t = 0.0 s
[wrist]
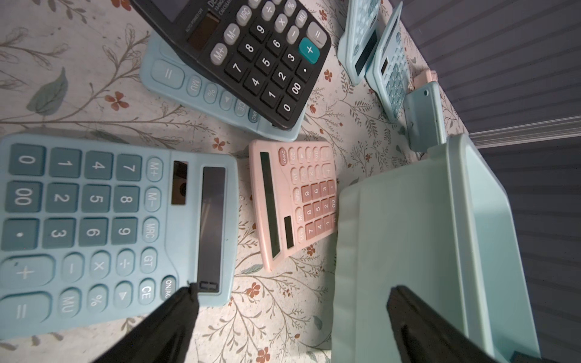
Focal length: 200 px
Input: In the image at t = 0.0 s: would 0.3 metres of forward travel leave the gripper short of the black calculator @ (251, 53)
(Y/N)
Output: N
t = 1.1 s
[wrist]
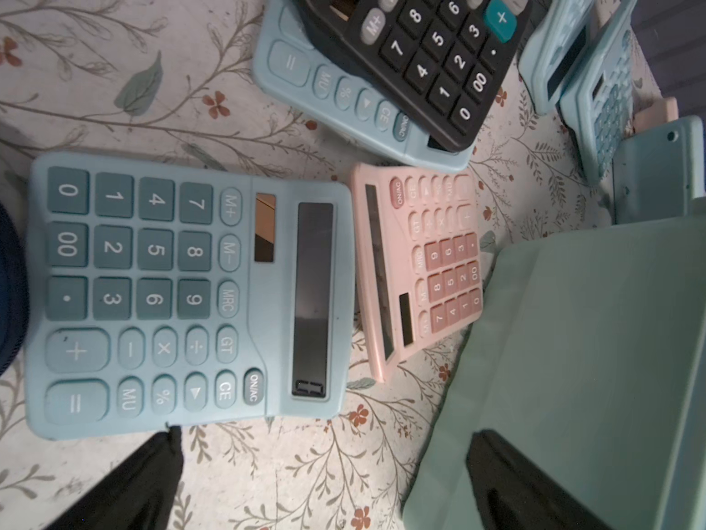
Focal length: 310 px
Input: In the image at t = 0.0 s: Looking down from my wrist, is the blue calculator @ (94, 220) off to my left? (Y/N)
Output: Y
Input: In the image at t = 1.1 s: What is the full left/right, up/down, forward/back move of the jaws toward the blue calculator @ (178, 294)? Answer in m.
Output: left 0.068 metres; up 0.014 metres; forward 0.064 metres
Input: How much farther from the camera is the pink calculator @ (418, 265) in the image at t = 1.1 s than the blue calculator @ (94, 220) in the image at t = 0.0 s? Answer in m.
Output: 0.061 metres
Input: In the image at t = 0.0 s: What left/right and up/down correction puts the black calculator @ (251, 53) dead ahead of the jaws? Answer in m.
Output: left 0.033 metres; up 0.101 metres
